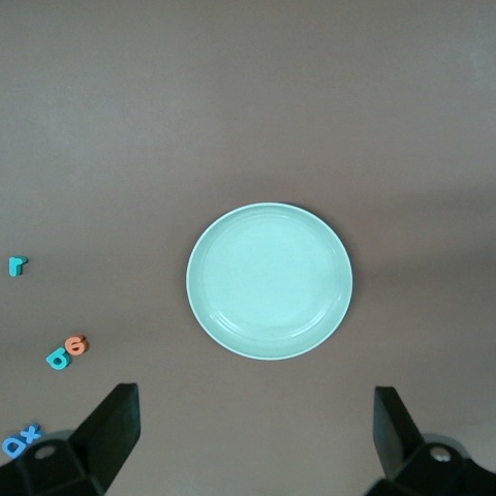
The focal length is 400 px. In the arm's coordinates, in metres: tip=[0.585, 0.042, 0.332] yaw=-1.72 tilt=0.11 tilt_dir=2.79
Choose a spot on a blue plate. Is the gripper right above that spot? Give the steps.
Blue plate: pixel (269, 281)
Spot straight below the gripper: (280, 238)
Gap right in the picture ≈ -0.015 m
Gap up in the picture ≈ -0.055 m
Picture right, in the arm's axes = (cos(yaw), sin(yaw)) = (cos(-1.72), sin(-1.72)) = (-0.149, -0.989)
Picture up, in the arm's axes = (-sin(yaw), cos(yaw)) = (0.989, -0.149)
Move = gap right × picture right + gap up × picture up = -0.015 × (-0.149, -0.989) + (-0.055) × (0.989, -0.149) = (-0.052, 0.023) m
New position = tip + move = (0.585, 0.042) + (-0.052, 0.023) = (0.533, 0.065) m
Distance to move = √((-0.052)² + 0.023²) = 0.057 m
Lined up (within 0.02 m)? 0.057 ≥ 0.02, so no
